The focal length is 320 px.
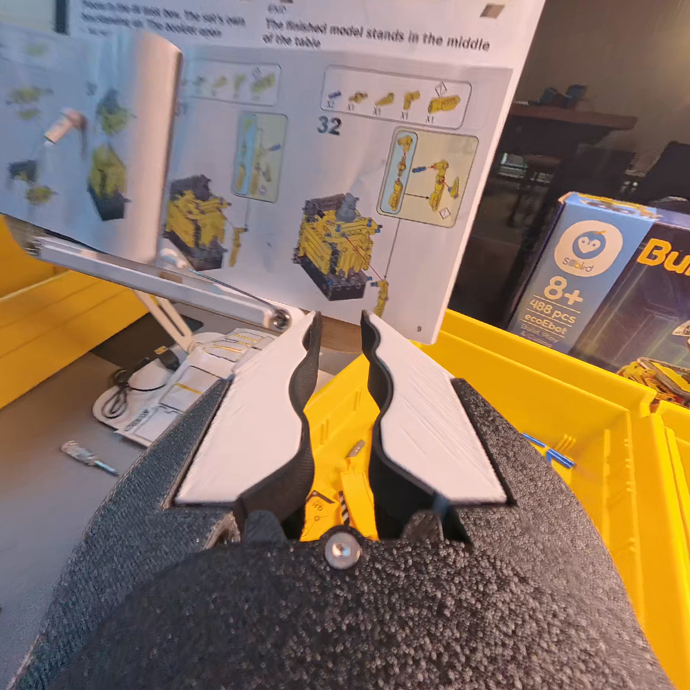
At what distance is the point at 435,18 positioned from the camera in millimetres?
157

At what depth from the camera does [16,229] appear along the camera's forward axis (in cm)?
24.4

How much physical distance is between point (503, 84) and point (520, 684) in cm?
20.2

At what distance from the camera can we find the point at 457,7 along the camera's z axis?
6.07 inches

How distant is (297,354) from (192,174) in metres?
0.158

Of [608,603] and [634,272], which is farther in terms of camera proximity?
[634,272]

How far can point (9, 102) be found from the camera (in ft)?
0.743

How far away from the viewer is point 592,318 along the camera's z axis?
27.8cm

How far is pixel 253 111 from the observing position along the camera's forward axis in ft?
0.574

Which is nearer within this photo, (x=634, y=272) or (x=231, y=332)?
(x=634, y=272)

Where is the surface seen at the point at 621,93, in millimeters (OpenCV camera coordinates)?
(2113, -1921, 2411)

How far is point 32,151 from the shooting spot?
0.226 metres

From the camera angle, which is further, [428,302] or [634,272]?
[634,272]

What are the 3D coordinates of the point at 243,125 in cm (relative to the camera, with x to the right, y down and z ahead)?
(-5.7, -12.4, 17.8)

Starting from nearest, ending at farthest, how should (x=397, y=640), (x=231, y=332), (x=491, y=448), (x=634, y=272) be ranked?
(x=397, y=640), (x=491, y=448), (x=634, y=272), (x=231, y=332)

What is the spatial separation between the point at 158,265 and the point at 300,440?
0.186m

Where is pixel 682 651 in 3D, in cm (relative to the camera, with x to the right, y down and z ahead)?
(14.2, 12.9, 13.2)

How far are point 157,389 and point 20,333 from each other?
0.416 ft

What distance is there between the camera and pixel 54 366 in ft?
1.123

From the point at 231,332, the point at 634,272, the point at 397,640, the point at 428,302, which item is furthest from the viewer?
the point at 231,332

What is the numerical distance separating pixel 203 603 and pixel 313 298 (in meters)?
0.148

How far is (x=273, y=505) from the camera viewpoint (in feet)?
0.222

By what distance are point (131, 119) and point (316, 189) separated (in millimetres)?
122
